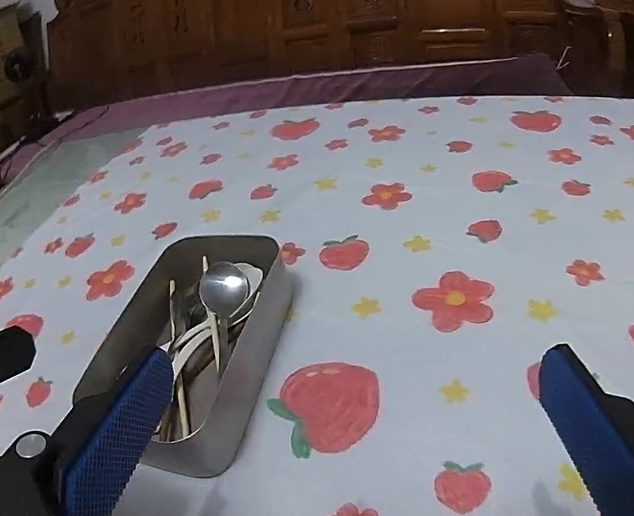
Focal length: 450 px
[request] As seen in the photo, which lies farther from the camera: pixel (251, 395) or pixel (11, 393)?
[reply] Pixel (11, 393).
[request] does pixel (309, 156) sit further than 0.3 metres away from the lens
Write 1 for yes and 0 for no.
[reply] 1
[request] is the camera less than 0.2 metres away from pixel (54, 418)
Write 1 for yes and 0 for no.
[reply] 0
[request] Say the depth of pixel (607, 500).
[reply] 0.069 metres.
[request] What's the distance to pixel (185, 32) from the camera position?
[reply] 1.464 metres.
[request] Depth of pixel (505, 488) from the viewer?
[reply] 0.236 metres.
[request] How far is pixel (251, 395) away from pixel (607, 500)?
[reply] 0.277 metres.
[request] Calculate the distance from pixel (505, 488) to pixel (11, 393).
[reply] 0.455 metres.
